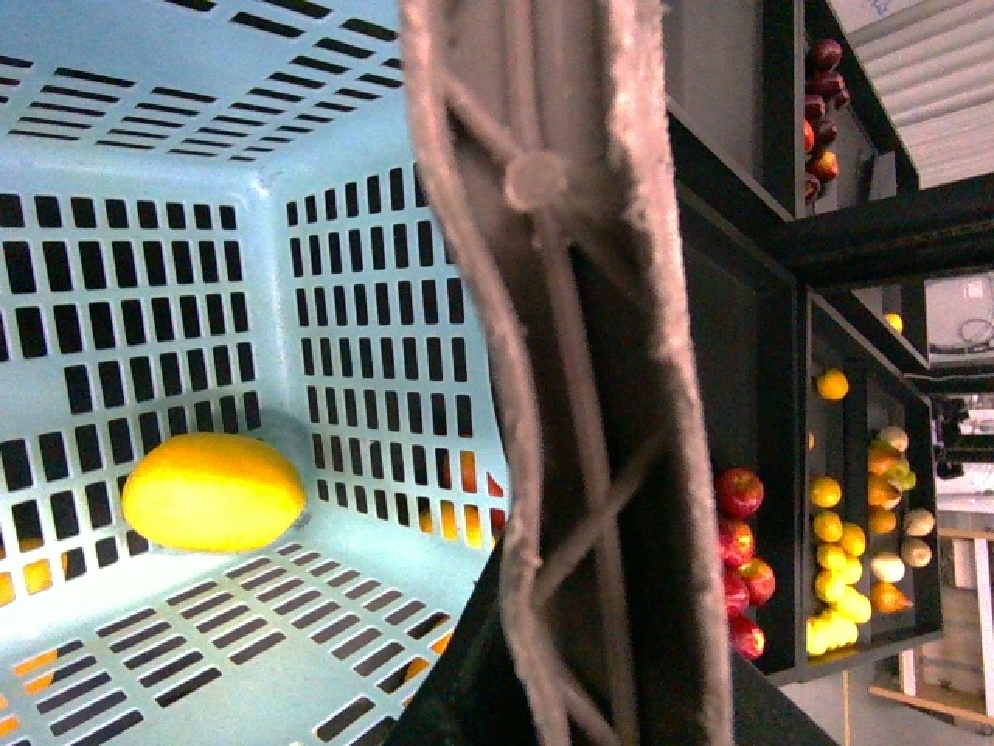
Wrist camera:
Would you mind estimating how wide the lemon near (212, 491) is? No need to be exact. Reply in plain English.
Around 54 mm across.
